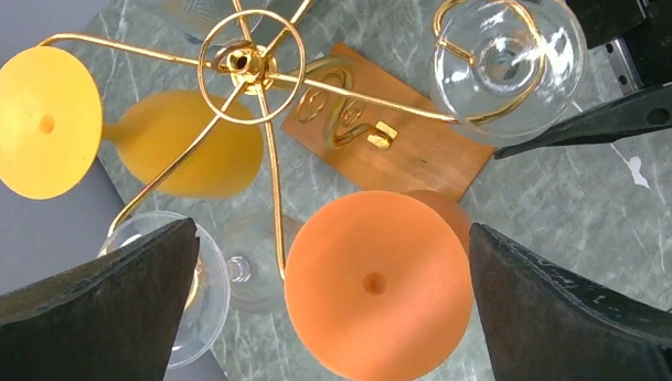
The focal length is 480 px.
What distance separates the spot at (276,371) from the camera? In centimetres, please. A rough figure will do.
57 centimetres
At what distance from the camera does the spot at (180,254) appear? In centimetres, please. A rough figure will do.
14 centimetres
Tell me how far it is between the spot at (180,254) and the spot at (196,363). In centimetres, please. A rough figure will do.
50 centimetres
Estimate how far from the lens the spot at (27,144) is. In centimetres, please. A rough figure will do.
24 centimetres
